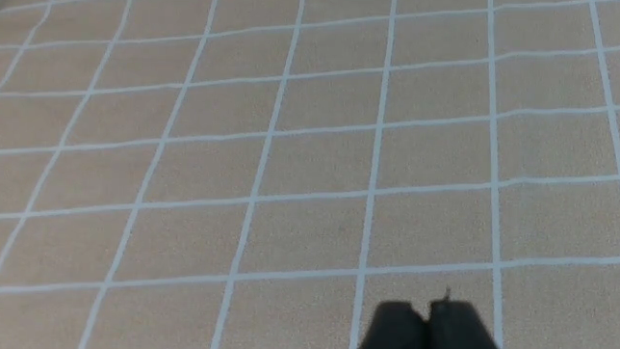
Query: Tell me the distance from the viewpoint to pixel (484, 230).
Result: 28.4cm
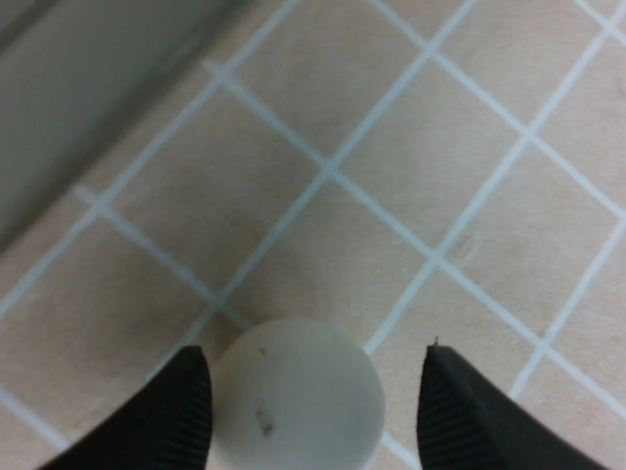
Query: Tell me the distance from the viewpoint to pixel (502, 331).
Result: 16.2cm
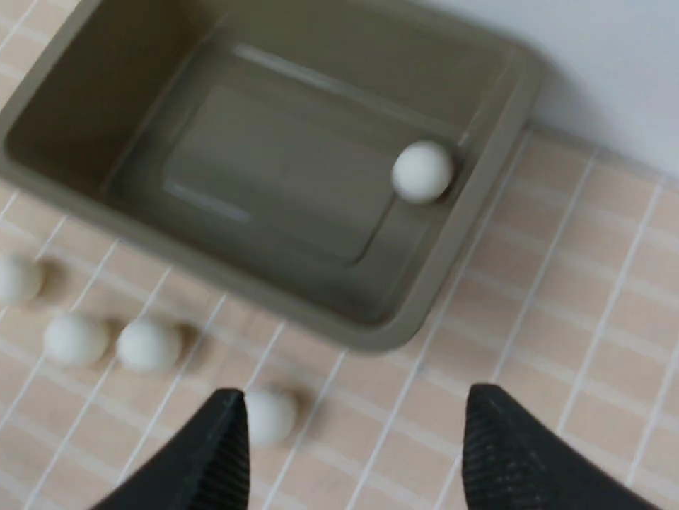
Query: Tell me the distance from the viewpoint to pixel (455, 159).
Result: 47.9cm
